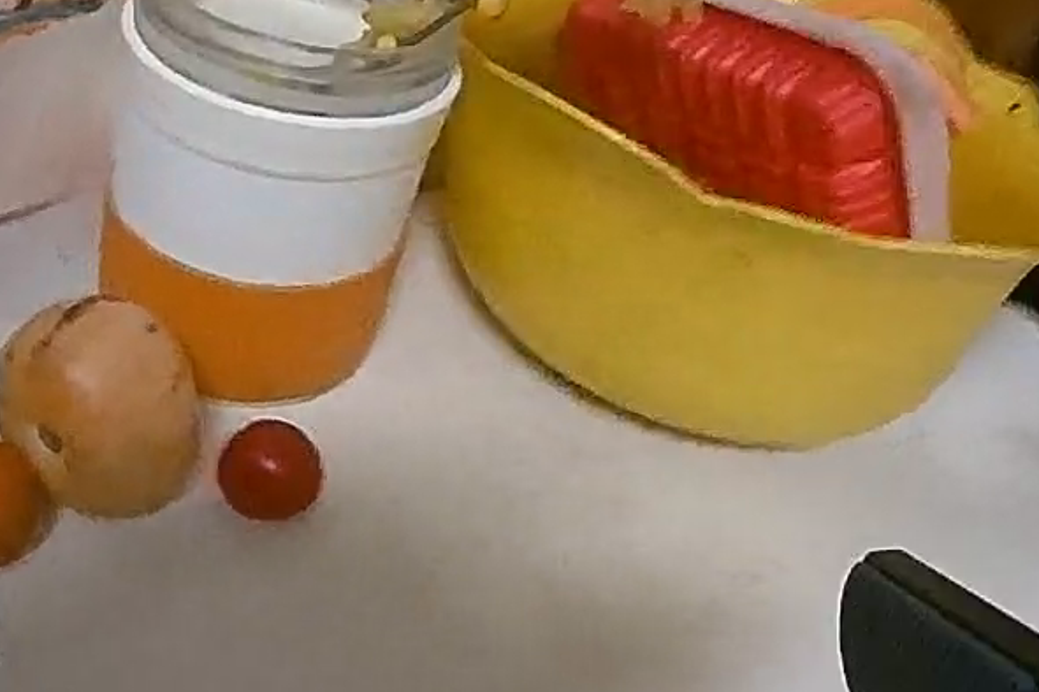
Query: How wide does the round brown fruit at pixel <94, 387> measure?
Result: My estimate is 1.7 in.
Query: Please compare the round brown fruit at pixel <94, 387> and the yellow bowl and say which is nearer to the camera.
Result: The closer one is the round brown fruit.
